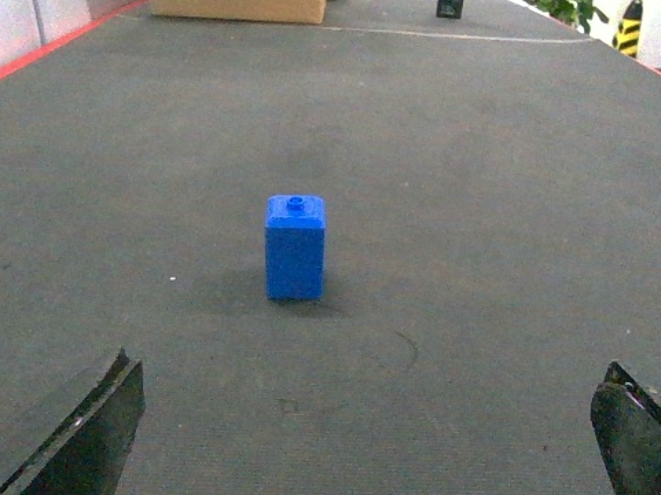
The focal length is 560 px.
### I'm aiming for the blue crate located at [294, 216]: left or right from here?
I'd say left.

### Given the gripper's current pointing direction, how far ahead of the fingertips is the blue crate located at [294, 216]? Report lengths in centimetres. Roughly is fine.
29 cm more.

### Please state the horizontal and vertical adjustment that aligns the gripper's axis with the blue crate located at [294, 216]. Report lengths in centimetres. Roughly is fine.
Go 3 cm to the left and 14 cm down.

